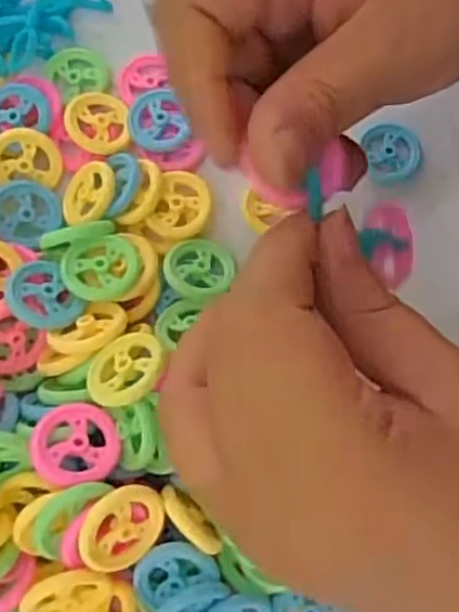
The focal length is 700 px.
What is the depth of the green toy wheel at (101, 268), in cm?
27.8
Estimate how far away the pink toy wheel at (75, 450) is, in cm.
24.8
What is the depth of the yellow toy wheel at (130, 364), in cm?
25.1
